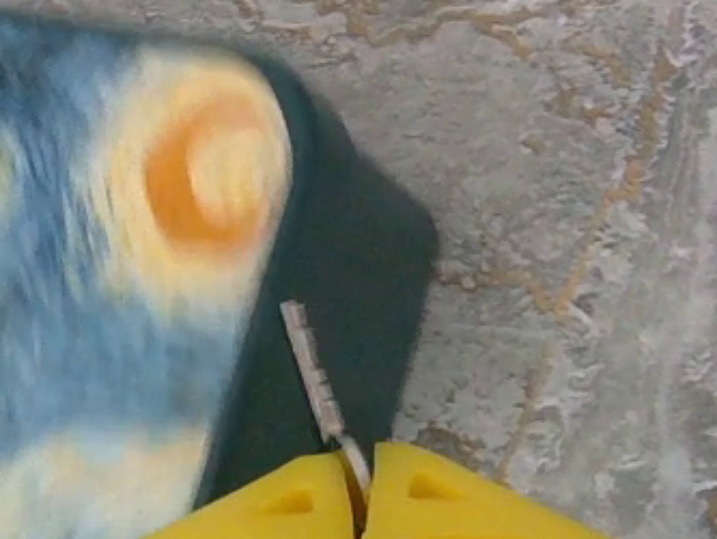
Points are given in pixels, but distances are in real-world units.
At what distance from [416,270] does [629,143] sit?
4.9cm

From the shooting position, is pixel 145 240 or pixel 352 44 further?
pixel 352 44

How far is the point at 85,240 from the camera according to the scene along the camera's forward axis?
0.119 m

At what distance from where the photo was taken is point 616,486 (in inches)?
6.17

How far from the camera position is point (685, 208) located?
15.9 centimetres

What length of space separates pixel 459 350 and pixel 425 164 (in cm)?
3.9

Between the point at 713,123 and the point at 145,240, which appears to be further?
the point at 713,123

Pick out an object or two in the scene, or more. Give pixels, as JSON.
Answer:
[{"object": "key", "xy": [313, 363]}]

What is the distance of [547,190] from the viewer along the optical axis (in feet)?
0.551

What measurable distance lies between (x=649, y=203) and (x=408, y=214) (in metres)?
0.046

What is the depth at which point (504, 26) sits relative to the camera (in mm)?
176

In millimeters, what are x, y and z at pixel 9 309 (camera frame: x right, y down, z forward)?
(-50, 6, 122)

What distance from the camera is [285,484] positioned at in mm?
85

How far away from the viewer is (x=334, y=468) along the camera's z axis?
8.8 centimetres

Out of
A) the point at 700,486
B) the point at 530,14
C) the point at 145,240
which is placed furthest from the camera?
the point at 530,14

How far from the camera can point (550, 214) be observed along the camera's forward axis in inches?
6.58

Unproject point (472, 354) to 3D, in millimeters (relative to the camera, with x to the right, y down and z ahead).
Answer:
(22, 16, 168)

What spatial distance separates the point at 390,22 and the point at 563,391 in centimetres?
8.7
